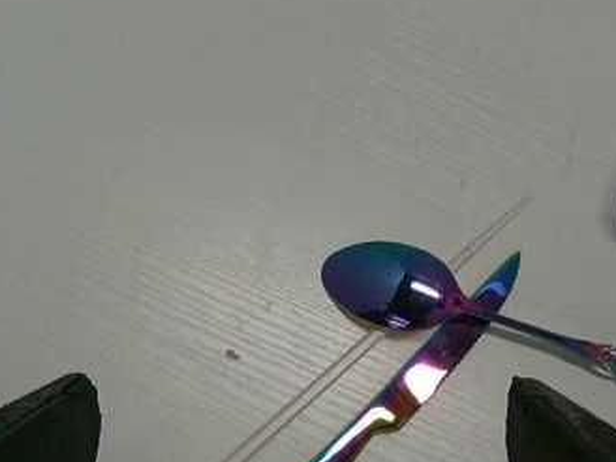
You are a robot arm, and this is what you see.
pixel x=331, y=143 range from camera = 15.4 inches
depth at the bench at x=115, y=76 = 15.1 inches
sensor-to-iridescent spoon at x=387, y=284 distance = 14.2 inches
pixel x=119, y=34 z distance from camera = 15.4 inches
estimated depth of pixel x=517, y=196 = 15.8 inches
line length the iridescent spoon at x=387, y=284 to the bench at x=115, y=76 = 6.8 inches
